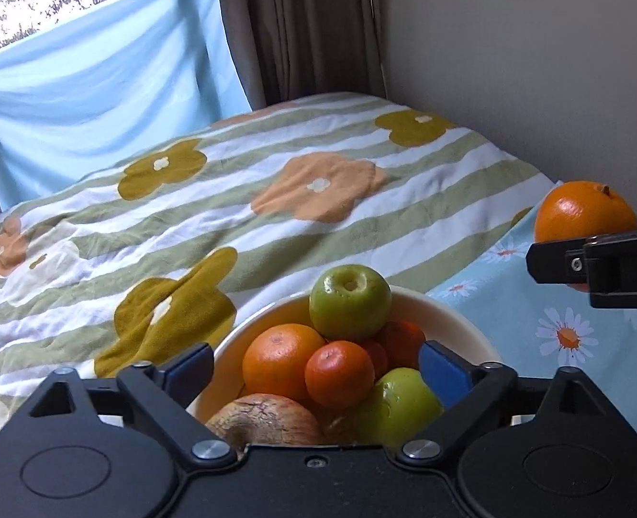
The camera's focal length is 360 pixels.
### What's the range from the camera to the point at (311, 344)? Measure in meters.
~0.212 m

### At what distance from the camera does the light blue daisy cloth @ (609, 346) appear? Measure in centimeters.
~21.9 cm

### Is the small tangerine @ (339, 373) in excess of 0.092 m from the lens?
yes

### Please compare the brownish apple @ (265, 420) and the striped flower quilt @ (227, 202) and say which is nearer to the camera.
the brownish apple

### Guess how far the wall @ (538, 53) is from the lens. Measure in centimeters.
~67.3 cm

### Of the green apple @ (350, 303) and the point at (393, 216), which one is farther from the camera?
the point at (393, 216)

